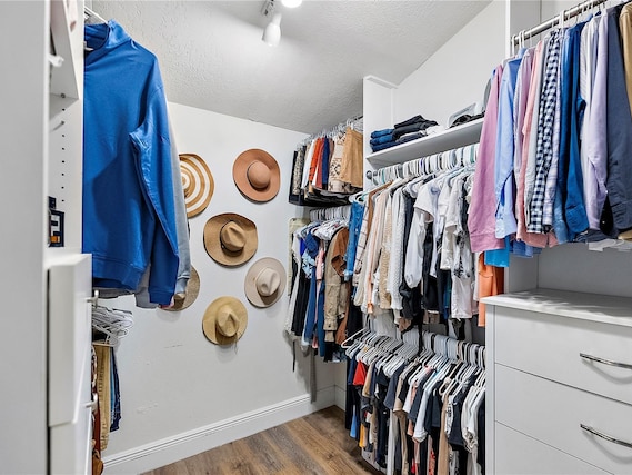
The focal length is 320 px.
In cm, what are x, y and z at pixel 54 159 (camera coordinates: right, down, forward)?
(-56, -17, 71)

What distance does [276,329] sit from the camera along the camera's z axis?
90.7 inches

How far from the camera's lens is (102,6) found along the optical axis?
1.38 m

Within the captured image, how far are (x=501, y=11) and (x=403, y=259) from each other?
1231 millimetres

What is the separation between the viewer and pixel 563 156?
2.84 feet

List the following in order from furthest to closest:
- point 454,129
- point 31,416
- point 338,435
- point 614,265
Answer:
point 338,435, point 454,129, point 614,265, point 31,416

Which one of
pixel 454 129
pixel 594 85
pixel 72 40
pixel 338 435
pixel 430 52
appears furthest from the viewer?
pixel 338 435

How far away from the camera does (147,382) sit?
1.88 metres

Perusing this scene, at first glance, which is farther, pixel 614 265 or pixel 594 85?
pixel 614 265

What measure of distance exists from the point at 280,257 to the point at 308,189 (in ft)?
1.79

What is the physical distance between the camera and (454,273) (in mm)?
1224

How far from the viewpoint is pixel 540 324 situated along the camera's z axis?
37.3 inches

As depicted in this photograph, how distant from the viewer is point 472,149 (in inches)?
53.8

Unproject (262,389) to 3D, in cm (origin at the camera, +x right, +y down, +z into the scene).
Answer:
(-36, 104, 223)

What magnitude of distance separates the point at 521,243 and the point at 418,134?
0.80 metres

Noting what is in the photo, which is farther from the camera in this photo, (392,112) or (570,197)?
(392,112)

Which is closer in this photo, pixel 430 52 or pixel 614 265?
pixel 614 265

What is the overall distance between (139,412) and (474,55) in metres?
2.61

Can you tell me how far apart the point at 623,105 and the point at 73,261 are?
1.18 metres

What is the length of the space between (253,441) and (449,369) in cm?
139

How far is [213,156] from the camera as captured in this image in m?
2.07

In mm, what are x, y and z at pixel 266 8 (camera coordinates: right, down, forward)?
(-216, -1001, 1423)

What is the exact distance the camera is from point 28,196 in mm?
377
